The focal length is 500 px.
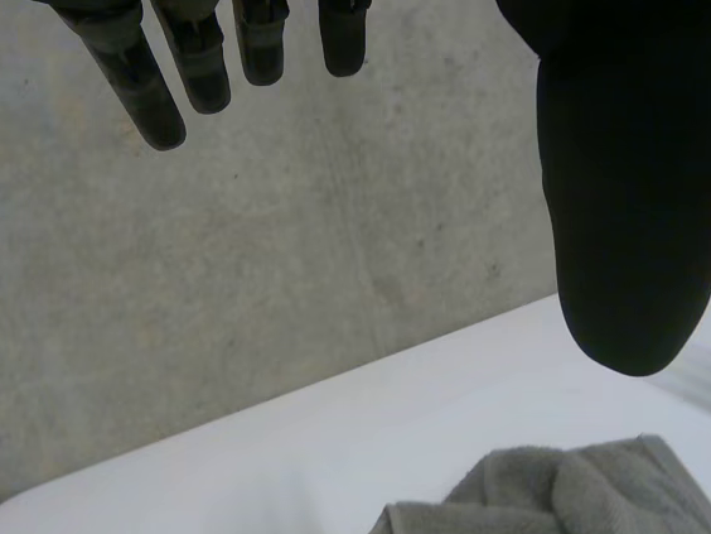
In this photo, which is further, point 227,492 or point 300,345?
point 300,345

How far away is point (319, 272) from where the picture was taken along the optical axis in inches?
28.04

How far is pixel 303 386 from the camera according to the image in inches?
28.75

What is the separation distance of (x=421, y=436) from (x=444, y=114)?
0.45 metres

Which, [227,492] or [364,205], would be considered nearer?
[227,492]

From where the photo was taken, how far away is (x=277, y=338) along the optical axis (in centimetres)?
71.1

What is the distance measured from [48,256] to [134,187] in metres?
0.13

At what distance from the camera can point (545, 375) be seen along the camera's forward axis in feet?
1.97

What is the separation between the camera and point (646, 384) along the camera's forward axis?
52.9cm

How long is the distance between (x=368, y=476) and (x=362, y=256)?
0.32 metres

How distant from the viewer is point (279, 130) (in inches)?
26.11

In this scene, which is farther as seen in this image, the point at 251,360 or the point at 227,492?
the point at 251,360

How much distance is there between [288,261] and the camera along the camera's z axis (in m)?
0.70

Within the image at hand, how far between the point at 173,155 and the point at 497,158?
47.1cm

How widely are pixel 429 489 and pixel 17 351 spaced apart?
524mm

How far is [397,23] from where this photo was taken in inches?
26.90

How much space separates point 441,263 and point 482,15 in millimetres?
369

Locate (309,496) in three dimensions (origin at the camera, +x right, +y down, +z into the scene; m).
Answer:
(-0.046, 0.230, 0.495)

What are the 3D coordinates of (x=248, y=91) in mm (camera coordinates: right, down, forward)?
(-139, -229, 644)

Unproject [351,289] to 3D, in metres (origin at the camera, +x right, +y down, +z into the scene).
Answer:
(-0.006, 0.033, 0.730)

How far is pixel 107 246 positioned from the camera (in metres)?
0.63
